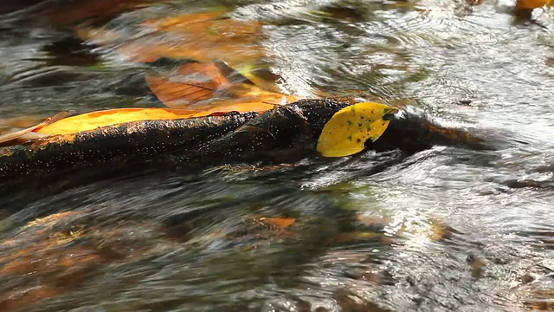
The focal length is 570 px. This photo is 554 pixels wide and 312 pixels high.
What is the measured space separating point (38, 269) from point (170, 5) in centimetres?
345

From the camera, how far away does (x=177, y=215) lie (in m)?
2.24

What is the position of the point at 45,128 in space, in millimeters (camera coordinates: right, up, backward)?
(-1043, 123, -2570)

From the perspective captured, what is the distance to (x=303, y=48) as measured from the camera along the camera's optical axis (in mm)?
3969

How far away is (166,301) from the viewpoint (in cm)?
165

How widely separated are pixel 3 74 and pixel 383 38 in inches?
103

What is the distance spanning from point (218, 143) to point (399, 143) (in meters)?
0.87

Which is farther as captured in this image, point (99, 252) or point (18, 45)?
point (18, 45)

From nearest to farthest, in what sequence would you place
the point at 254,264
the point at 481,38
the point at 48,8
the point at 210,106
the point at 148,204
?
the point at 254,264 → the point at 148,204 → the point at 210,106 → the point at 481,38 → the point at 48,8

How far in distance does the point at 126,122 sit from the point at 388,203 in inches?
47.3

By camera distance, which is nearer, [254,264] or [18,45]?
[254,264]

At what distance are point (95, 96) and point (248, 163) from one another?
1212mm

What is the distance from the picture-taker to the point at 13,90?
135 inches

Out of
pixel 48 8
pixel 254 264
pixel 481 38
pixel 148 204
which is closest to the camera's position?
pixel 254 264

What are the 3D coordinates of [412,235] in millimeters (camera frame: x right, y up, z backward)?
(475, -278, -2002)

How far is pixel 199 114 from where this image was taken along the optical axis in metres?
2.69

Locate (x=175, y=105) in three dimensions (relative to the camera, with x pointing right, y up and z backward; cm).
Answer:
(-55, 27, -308)

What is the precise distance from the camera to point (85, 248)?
78.8 inches

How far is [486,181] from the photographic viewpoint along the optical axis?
2436 mm

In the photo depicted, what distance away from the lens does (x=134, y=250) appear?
198 cm

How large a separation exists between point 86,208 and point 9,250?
1.16 ft

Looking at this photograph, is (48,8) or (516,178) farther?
(48,8)

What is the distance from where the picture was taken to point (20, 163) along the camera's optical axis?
2.44 meters
